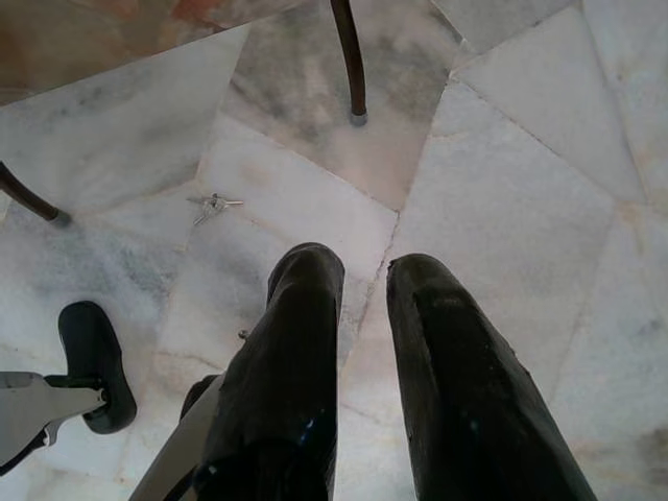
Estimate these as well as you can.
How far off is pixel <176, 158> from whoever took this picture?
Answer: 25.8 inches
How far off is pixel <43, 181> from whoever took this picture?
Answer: 25.5 inches
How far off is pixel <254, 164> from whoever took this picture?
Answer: 26.0 inches
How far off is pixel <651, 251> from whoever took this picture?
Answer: 27.1 inches
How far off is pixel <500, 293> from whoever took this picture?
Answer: 26.6 inches
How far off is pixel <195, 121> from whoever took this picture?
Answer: 25.9 inches
